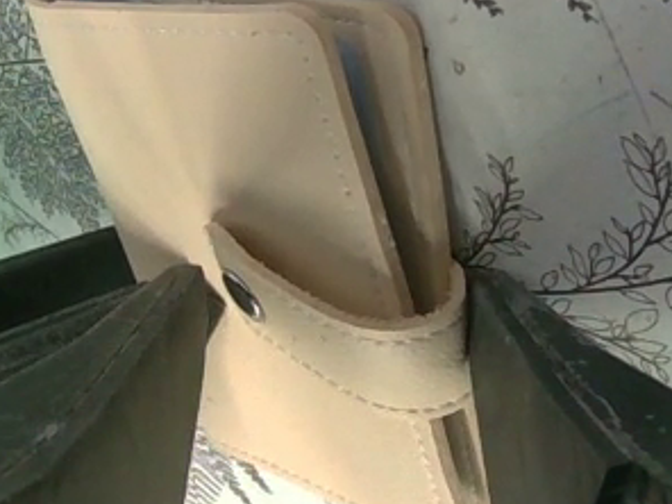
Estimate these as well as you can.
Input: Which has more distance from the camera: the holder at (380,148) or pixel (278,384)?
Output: Pixel (278,384) is the farther one.
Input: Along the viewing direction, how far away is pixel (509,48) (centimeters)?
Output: I'd estimate 12.1 cm.
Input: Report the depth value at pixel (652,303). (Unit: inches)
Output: Looks like 5.1 in.
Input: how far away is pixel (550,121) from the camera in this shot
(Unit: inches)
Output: Roughly 4.9 in.
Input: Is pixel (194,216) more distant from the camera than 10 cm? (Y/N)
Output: Y.
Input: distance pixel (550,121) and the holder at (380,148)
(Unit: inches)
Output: roughly 1.0 in
